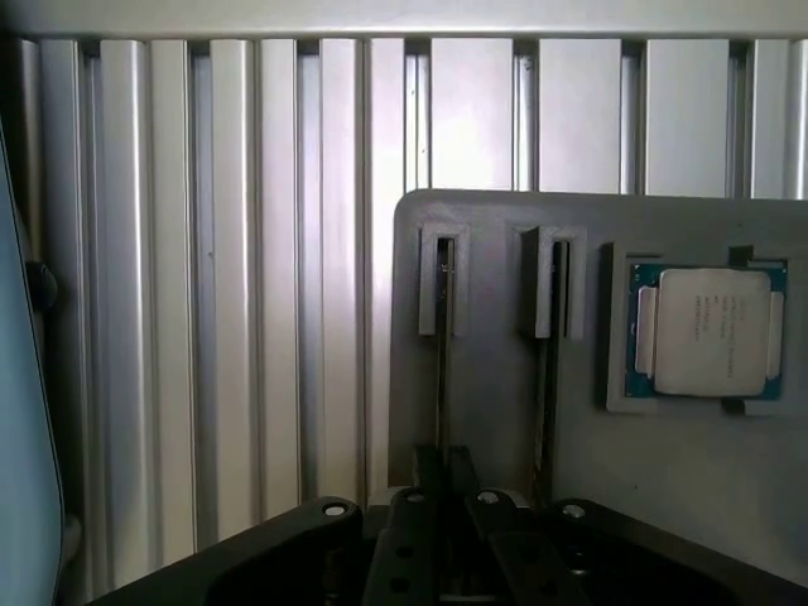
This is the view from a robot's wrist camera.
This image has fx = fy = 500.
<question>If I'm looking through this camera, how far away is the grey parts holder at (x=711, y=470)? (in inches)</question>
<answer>7.1 in</answer>
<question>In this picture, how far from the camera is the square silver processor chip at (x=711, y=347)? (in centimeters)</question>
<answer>16.3 cm</answer>
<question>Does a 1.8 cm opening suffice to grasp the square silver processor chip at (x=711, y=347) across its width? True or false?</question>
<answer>False</answer>
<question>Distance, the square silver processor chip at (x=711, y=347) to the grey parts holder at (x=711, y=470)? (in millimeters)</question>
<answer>50 mm</answer>
